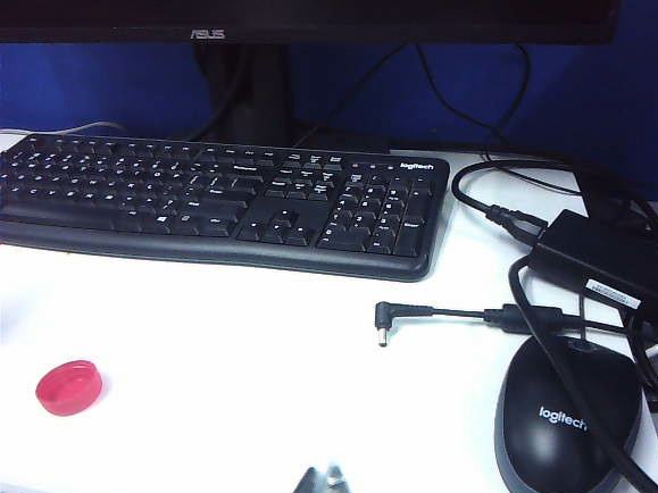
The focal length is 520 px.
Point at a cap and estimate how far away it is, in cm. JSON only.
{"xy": [68, 387], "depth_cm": 29.2}
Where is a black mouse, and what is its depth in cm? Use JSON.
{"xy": [568, 426], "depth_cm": 22.7}
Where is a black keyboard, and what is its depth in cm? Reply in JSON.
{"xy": [217, 199], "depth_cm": 43.5}
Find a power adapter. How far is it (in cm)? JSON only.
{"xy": [636, 278], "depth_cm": 34.5}
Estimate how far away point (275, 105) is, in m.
0.508
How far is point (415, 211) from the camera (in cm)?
41.7
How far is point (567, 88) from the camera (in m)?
0.556
